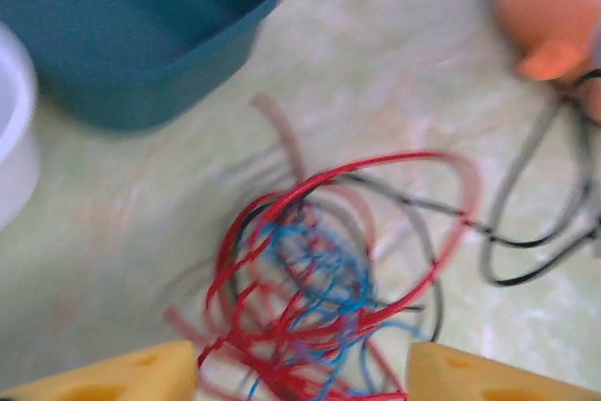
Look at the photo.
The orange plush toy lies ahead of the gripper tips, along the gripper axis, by 31.6 cm.
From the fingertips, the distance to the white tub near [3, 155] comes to 13.3 cm.
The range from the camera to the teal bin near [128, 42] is 26.6 cm.
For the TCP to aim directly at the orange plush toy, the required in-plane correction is 23.0 cm to the right and 3.9 cm up.
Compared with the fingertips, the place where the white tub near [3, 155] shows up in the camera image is higher.
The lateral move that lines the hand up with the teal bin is 11.7 cm to the left.
